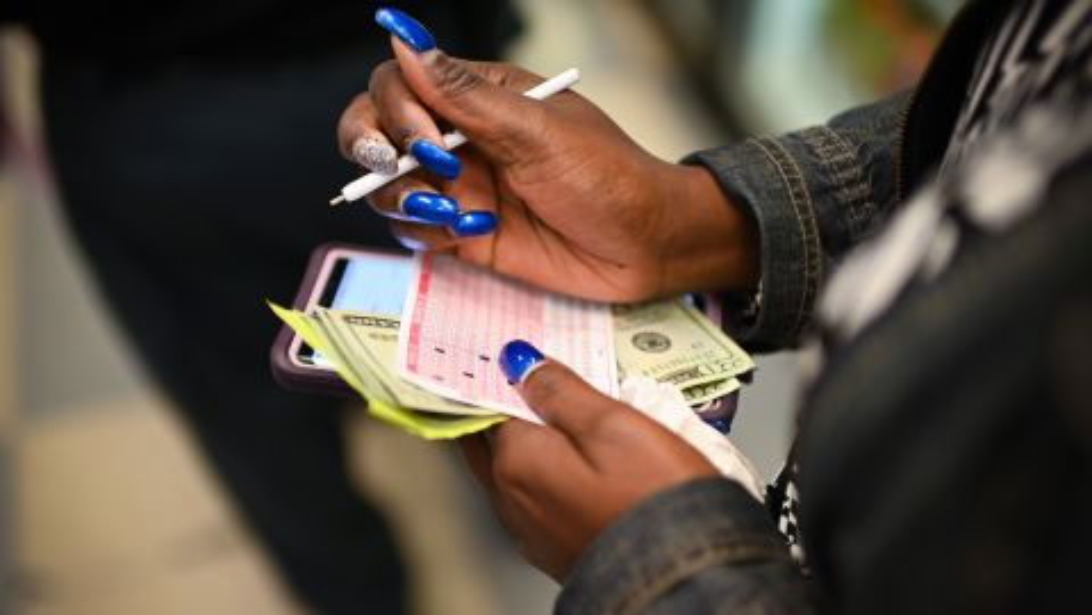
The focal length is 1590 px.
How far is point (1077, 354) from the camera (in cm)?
33.5
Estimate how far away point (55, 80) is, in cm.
71.6
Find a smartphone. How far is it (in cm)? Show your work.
Pixel: (385, 294)
Edges: (294, 304), (735, 395)
Size in pixels = √((735 - 294)² + (395 - 304)²) = 450 px
Actual size ≈ 15.4 cm
Distance = focal length · actual size / size in pixels = 1590 · 15.4 / 450 = 54.4 cm
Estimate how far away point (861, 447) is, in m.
0.360
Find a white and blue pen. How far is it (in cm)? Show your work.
Pixel: (449, 142)
Edges: (331, 203), (578, 71)
Size in pixels = √((578 - 331)² + (203 - 71)²) = 280 px
Actual size ≈ 9.3 cm
Distance = focal length · actual size / size in pixels = 1590 · 9.3 / 280 = 52.8 cm
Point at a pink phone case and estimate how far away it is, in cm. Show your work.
Pixel: (337, 386)
Edges: (278, 335), (738, 395)
Size in pixels = √((738 - 278)² + (395 - 335)²) = 464 px
Actual size ≈ 14.8 cm
Distance = focal length · actual size / size in pixels = 1590 · 14.8 / 464 = 50.7 cm
